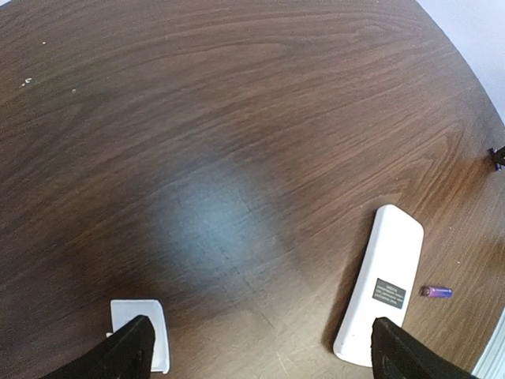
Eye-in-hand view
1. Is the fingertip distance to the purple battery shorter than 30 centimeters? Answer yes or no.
yes
